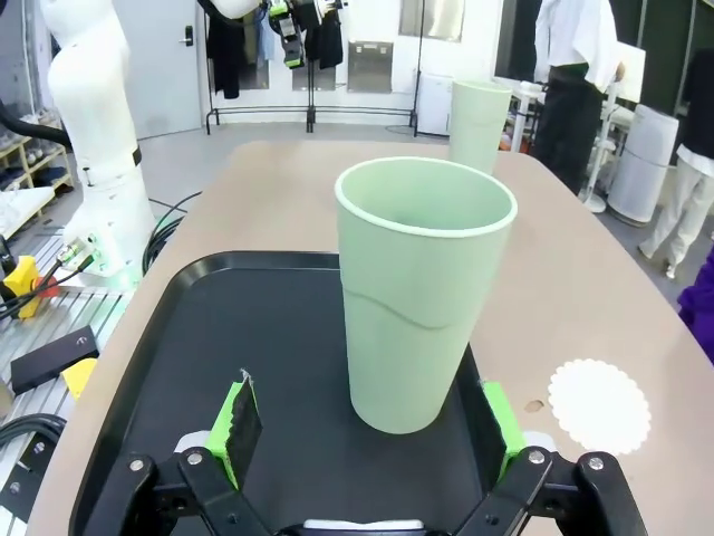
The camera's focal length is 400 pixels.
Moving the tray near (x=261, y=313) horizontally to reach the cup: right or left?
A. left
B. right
B

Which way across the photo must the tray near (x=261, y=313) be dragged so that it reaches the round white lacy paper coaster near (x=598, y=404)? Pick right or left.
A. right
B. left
A

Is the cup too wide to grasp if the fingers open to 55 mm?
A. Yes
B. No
A

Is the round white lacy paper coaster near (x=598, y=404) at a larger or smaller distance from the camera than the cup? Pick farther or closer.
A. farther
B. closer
A

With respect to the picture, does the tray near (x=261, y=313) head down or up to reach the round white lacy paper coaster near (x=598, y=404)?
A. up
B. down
B

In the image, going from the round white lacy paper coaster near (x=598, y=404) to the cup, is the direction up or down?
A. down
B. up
B

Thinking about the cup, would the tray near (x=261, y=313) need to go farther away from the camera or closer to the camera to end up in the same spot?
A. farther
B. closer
B

